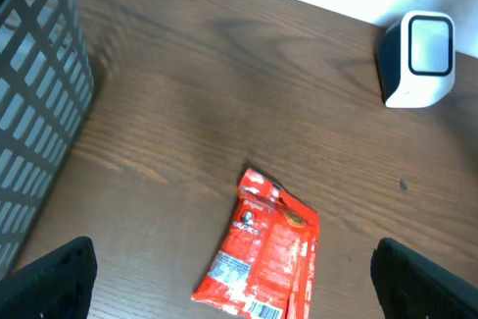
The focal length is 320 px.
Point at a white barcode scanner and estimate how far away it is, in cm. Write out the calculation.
Location: (417, 52)
Opposite edges: (416, 11), (416, 107)
Size in pixels = 107 - 11 = 96 px
True size ~ 14.0 cm
Distance from the camera = focal length * true size / size in pixels = 320 * 14.0 / 96 = 46.7 cm
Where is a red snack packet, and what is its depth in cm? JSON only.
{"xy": [256, 285], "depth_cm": 36.1}
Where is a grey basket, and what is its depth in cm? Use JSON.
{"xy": [6, 82], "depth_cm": 20.8}
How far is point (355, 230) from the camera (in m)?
0.433
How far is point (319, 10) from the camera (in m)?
0.538
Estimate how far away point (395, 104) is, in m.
0.492
